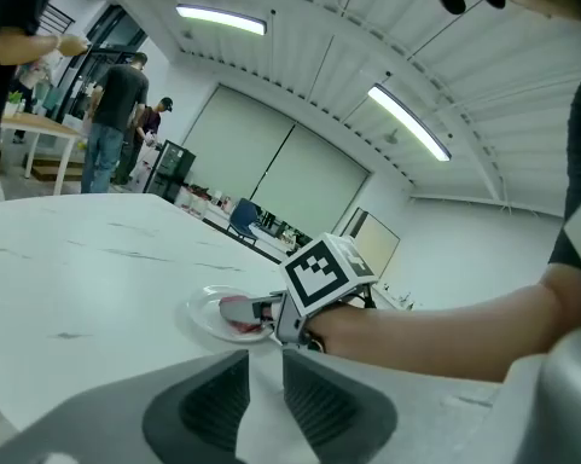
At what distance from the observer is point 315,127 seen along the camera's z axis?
339.7cm

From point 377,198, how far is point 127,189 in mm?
4843

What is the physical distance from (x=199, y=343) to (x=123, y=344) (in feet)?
0.310

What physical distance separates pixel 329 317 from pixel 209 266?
12.47 inches

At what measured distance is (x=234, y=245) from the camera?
2.156 ft

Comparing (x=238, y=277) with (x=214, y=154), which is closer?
(x=238, y=277)

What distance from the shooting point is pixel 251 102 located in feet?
11.062

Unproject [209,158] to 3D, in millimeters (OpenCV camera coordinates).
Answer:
(-1616, -1555, 3457)

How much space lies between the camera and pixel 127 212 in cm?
38.1

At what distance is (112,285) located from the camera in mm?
171

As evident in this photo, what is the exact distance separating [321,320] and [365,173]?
164.01 inches

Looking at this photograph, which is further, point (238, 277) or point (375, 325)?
point (238, 277)

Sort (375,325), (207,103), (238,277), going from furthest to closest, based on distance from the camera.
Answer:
(207,103)
(238,277)
(375,325)

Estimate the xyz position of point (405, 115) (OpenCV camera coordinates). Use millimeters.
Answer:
(1276, -1296, 1745)

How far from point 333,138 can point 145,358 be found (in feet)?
13.116

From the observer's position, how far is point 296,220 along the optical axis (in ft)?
12.591

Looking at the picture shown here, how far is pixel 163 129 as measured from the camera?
309.6 centimetres

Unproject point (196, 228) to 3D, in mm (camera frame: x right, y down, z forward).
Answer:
(-325, -17, 582)

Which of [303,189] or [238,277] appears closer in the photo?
[238,277]

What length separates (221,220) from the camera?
3.343 metres

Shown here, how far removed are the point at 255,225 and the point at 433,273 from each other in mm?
3293

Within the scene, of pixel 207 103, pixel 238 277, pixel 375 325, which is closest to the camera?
pixel 375 325

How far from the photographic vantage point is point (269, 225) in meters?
3.834
